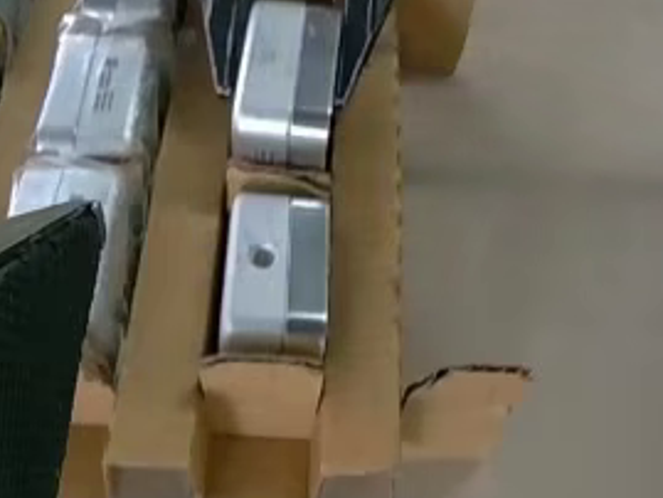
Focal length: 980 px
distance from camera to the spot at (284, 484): 0.219 m
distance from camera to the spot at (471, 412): 0.211 m
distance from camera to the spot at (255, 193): 0.220 m
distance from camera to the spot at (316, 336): 0.201 m
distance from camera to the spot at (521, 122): 0.293 m
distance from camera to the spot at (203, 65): 0.251 m
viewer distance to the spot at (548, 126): 0.292 m
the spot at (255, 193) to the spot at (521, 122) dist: 0.107 m
